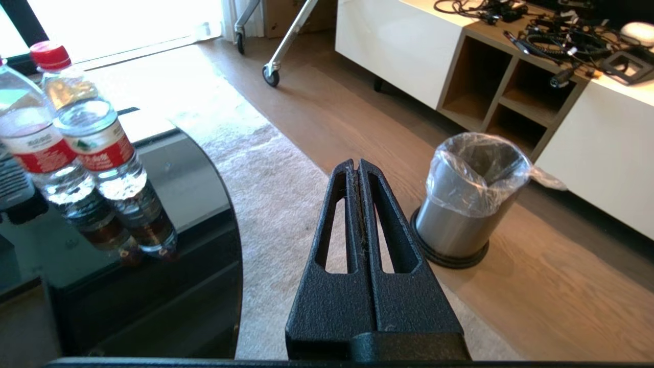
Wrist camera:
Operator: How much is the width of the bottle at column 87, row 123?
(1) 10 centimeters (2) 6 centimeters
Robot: 2
